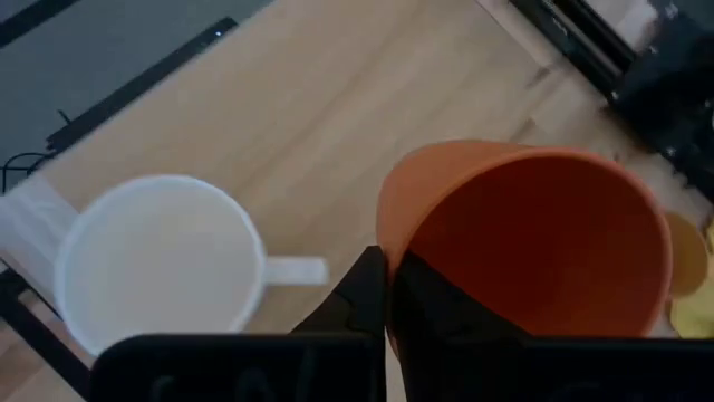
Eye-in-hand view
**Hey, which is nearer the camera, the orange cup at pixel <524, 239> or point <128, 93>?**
The orange cup at pixel <524, 239>

